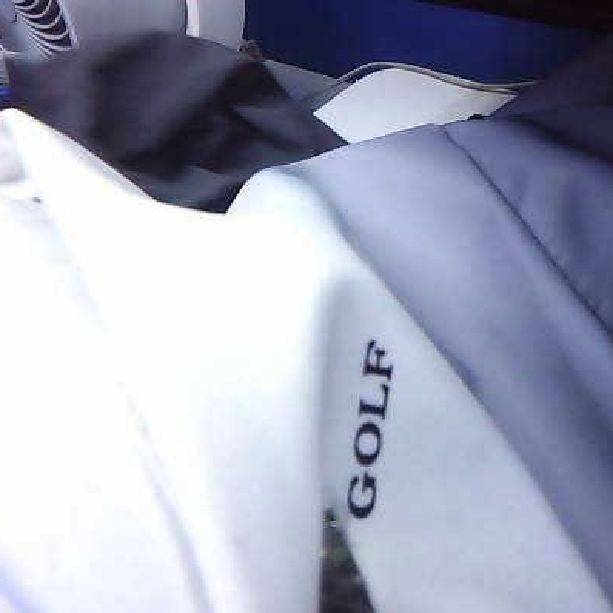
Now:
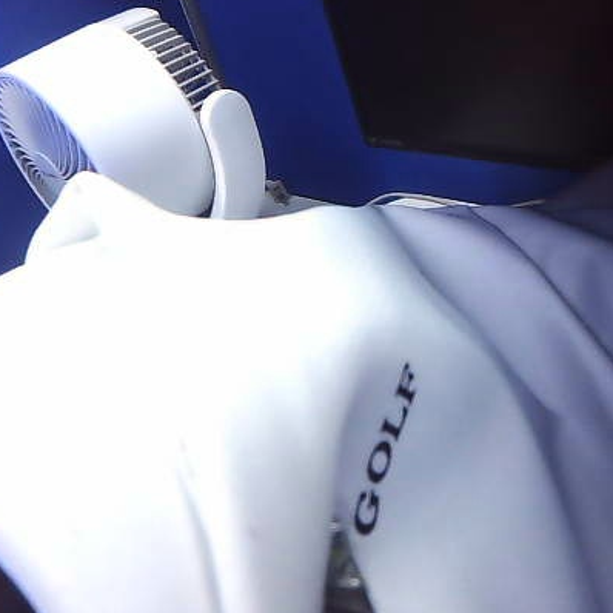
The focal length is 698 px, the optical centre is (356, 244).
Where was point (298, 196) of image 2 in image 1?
[272, 60]
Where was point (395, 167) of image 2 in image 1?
[385, 32]
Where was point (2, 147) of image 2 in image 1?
out of view
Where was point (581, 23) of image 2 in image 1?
out of view
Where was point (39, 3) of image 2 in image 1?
out of view
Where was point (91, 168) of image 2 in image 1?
out of view
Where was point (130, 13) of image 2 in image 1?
out of view
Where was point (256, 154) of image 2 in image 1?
out of view
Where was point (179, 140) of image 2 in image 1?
out of view
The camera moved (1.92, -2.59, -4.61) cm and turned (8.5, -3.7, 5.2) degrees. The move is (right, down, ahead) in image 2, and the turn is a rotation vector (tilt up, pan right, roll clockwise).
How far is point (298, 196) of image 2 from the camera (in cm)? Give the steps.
Match in image 1: (272, 60)
Lens distortion: small
Corrected for the turn = (272, 60) rotated by (-8.5, 3.7, -5.2) degrees = (308, 174)
Shift in y = 174 − 196 = -22 px
Pixels from centre = 174 − 244 = -70 px
Depth = (focal length × move down − pixels from centre × move ahead) ÷ shift = (698 × (-2.59) − (-70) × (-4.61)) ÷ (-22) = (-1807.82 − 322.7) ÷ (-22) = -2130.52 ÷ (-22) = 96.8 cm
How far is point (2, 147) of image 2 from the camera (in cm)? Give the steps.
Match in image 1: out of view, so can't triangulate
Depth ≈ 73.4 cm
